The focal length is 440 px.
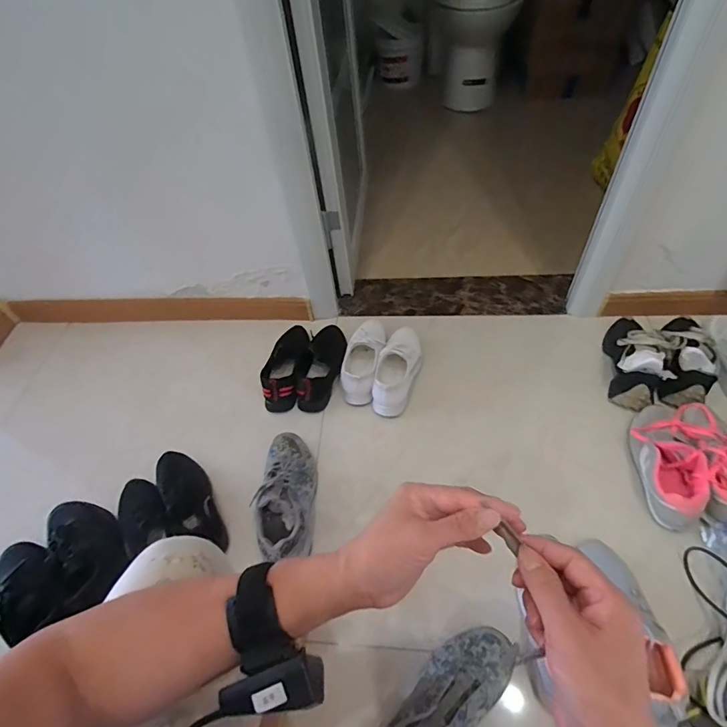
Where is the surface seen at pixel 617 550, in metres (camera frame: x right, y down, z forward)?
(0.446, 0.328, 0.768)

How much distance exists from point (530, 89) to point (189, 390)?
210.0cm

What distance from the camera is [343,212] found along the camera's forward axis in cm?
111.9

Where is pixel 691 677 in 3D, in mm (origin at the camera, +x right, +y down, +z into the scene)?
(503, 481, 668)

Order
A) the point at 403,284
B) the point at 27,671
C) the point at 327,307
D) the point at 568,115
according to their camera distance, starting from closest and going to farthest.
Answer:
the point at 27,671, the point at 327,307, the point at 403,284, the point at 568,115

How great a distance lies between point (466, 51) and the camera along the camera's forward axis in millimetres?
2001

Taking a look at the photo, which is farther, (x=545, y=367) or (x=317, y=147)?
(x=545, y=367)

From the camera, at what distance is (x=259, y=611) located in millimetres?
313

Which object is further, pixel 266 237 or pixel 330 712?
pixel 266 237

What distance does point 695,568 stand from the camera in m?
0.791

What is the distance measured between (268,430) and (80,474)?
0.449 metres

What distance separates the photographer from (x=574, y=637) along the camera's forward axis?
0.261 m

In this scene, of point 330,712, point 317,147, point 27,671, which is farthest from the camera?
point 317,147

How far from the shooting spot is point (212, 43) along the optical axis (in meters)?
0.661

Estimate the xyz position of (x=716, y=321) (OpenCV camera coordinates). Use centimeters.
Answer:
(85.3, -10.1, 105.4)

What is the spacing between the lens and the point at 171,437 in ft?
3.365

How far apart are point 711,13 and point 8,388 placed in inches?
66.28

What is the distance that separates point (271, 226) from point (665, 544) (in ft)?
3.348

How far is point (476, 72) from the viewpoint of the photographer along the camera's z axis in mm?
2051

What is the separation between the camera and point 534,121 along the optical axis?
214.4 cm

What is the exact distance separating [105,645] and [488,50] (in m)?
2.456

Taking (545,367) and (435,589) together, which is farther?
(545,367)

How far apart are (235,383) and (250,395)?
5.7 centimetres
